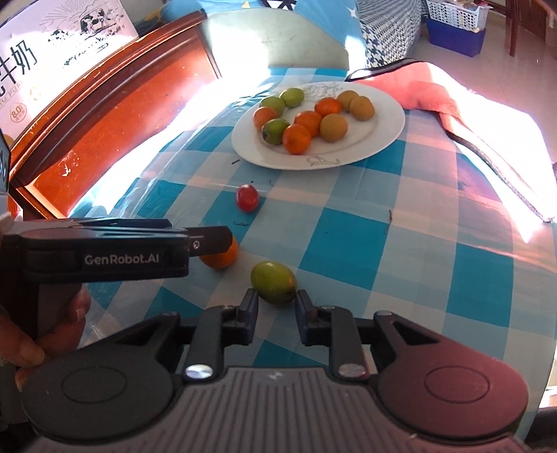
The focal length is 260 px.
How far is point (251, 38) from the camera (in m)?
0.399
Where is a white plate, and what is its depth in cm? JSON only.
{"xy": [366, 139], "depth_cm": 23.8}
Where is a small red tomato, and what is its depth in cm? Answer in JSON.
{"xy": [246, 195], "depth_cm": 22.8}
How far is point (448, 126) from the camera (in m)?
0.221
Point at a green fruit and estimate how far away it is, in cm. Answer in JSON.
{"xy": [273, 280], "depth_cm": 14.5}
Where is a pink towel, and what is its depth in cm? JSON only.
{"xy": [420, 87], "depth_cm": 25.3}
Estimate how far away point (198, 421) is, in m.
0.040
